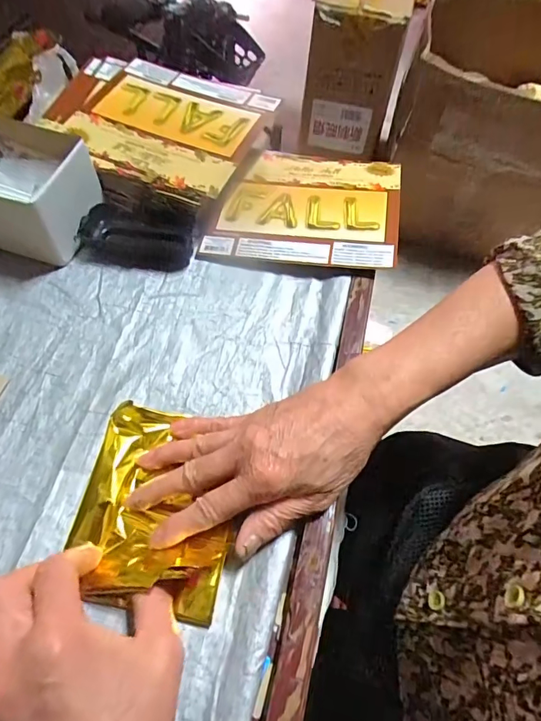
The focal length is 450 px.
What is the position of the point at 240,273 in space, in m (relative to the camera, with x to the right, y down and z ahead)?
(-0.030, -0.086, 0.445)

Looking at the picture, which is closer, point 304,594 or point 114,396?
point 304,594

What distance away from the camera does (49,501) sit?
1.075 feet

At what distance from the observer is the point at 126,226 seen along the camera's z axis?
46.1cm

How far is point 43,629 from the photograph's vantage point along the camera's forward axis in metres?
0.225

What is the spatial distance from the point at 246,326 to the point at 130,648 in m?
0.259

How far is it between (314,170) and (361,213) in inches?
3.45

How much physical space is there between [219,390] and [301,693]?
0.213m

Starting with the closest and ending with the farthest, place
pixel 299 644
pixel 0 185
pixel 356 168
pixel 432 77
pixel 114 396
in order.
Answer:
pixel 299 644
pixel 114 396
pixel 0 185
pixel 356 168
pixel 432 77

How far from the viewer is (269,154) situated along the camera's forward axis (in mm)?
514

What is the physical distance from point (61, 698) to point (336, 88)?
147.6cm

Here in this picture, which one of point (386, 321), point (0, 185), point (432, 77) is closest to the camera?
point (0, 185)

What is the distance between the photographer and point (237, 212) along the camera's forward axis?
1.551 ft

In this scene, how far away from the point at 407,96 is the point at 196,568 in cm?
123.3

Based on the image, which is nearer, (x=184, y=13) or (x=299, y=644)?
(x=299, y=644)

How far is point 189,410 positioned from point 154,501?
0.259 ft

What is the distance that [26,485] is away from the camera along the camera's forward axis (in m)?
0.333

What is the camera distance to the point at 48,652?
8.57 inches

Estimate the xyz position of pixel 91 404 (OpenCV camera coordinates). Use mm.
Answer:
(-146, 36, 367)

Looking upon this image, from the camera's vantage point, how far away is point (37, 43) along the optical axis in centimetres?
50.5

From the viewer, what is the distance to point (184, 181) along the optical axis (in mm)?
441

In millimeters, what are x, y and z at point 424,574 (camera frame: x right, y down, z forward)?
(102, 142, 298)

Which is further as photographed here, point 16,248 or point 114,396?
point 16,248
